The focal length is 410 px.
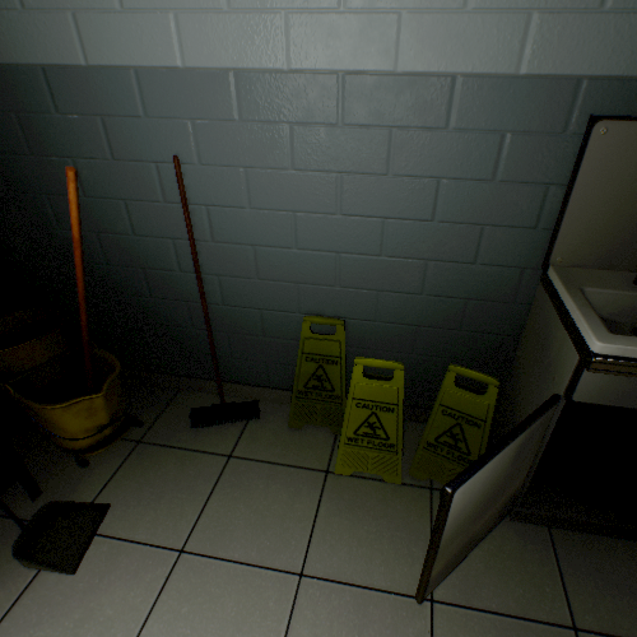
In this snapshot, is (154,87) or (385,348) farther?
(385,348)

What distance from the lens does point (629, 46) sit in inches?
51.0

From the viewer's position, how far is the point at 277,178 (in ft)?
5.74

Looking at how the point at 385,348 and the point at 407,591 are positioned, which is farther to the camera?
the point at 385,348

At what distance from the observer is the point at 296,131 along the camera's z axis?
5.40ft

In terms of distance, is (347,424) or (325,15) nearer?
(325,15)

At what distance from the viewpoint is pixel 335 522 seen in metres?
1.70

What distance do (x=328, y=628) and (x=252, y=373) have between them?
1.31m

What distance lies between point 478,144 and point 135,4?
1.31m

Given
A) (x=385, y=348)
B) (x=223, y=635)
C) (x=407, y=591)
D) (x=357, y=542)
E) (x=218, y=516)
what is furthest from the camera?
(x=385, y=348)

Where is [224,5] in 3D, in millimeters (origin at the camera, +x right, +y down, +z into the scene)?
(-314, -1058, 1503)

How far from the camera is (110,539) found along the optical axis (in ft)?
5.46

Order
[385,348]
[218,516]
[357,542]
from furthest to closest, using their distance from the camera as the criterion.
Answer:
[385,348] → [218,516] → [357,542]

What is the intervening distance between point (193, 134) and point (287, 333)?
3.18 ft

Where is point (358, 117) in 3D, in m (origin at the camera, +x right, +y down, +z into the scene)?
(0.15, -0.73, 1.57)

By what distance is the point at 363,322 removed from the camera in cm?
200

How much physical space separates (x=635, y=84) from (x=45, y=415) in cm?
258

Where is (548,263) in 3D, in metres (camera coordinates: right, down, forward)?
(0.94, -0.22, 1.64)

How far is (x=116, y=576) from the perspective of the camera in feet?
5.03

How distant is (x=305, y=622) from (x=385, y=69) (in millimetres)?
1962

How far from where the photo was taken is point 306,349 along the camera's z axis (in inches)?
81.1

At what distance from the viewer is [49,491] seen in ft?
6.17

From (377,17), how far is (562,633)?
2.19 metres
